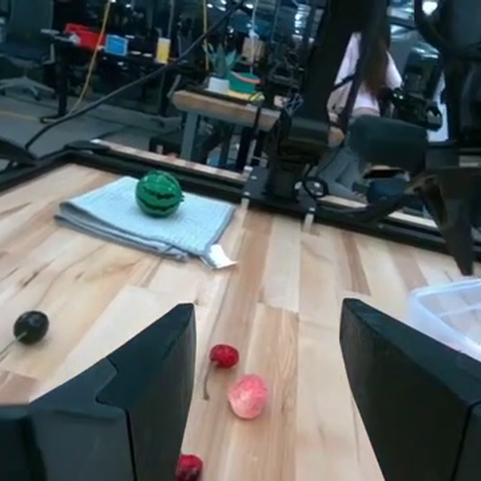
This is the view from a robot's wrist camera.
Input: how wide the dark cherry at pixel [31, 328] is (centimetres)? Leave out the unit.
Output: 2.4
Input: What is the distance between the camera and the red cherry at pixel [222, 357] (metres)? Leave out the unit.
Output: 0.341
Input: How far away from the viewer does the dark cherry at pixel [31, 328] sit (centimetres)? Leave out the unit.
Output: 31.9
